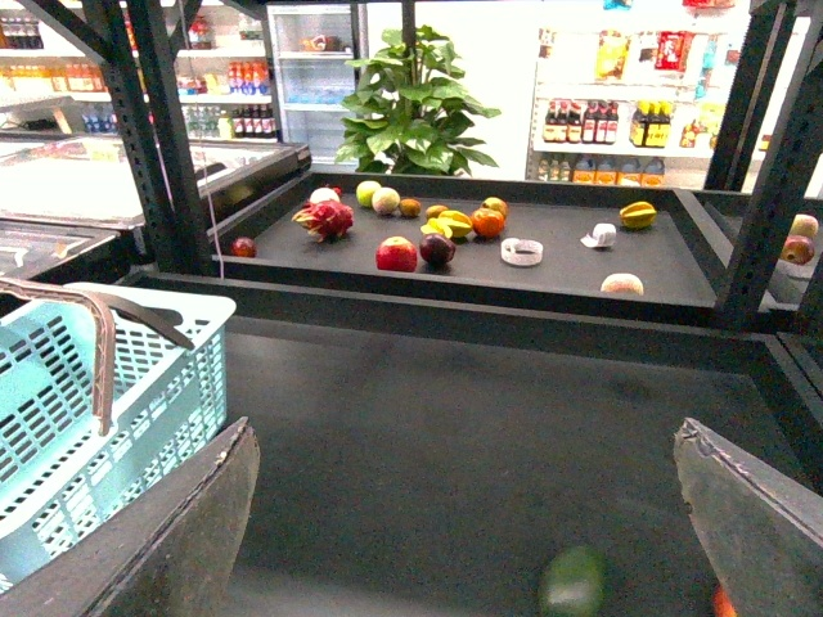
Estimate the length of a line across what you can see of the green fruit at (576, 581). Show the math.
True size ≈ 6.0 cm
Edges: (540, 581), (605, 581)
Size in pixels = 605 − 540 = 65 px
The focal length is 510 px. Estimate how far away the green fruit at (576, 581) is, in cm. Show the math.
Depth = focal length × true size / size in pixels = 510 × 6.0 / 65 = 47.1 cm
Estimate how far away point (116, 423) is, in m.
0.455
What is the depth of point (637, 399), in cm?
77.7
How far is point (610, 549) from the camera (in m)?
0.559
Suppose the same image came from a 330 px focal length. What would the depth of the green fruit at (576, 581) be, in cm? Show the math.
Depth = focal length × true size / size in pixels = 330 × 6.0 / 65 = 30.5 cm
